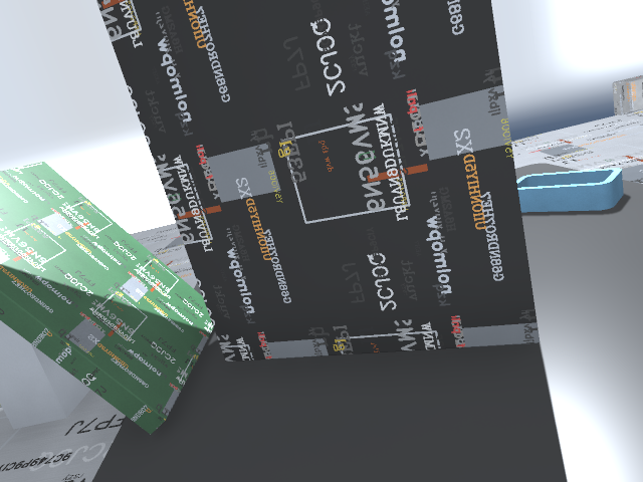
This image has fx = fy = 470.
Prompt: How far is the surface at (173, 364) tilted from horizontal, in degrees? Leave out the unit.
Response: 59

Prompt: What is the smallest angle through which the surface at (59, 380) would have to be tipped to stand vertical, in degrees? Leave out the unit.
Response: 0

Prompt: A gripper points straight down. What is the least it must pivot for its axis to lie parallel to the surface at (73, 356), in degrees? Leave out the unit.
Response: 0

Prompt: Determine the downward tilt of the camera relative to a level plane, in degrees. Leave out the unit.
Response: 16

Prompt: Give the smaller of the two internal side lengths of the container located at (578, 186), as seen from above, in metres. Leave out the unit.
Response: 0.03

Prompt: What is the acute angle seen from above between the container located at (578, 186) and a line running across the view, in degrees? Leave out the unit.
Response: 43

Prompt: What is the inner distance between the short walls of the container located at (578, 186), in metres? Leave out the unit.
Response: 0.07

